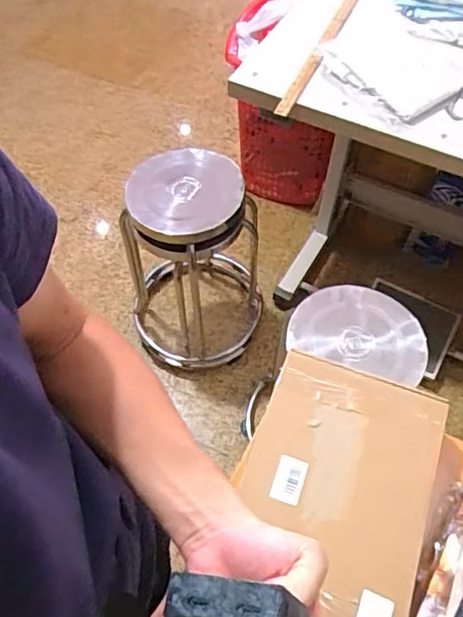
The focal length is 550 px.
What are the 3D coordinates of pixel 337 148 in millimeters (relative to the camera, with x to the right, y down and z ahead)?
(349, -531, 1830)

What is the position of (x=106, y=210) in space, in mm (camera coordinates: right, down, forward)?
(-420, -328, 1822)

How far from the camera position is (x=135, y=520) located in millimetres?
460

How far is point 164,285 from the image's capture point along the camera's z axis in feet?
5.492

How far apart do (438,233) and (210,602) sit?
5.067 ft

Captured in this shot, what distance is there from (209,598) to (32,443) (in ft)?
0.478

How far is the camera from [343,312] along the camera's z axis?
1.118 meters

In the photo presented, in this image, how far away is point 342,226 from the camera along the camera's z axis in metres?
1.604

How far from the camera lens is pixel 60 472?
1.184ft

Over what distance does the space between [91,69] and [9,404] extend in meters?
2.165

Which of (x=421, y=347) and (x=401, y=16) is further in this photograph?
(x=401, y=16)

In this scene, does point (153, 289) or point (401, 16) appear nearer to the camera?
point (401, 16)

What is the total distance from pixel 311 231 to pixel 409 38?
0.686 metres

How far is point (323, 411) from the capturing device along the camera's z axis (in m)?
0.664

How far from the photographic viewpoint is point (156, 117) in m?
1.996

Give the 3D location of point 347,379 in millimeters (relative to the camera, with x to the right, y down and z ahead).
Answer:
(142, 88, 684)

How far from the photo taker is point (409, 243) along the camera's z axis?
1748mm

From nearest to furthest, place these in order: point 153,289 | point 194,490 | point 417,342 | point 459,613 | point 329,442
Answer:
1. point 194,490
2. point 459,613
3. point 329,442
4. point 417,342
5. point 153,289

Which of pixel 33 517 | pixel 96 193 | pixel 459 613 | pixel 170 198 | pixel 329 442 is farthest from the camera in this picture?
pixel 96 193

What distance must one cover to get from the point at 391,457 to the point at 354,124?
676 millimetres

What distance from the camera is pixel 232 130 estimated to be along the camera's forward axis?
6.625ft

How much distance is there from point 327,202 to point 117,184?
0.743 metres

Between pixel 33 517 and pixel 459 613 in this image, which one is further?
pixel 459 613
